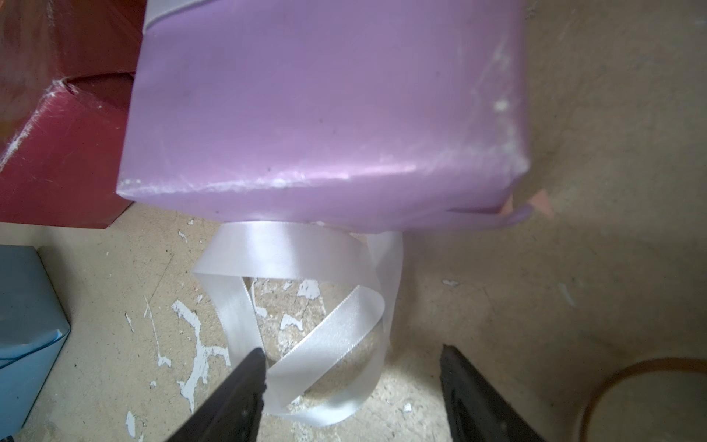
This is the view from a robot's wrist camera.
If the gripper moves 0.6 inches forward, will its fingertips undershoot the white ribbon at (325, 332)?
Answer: Yes.
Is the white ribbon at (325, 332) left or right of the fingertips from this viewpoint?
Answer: Left.
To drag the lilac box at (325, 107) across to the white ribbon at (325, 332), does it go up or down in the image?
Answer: Down.
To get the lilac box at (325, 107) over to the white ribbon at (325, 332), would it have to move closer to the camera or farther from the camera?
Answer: Farther.
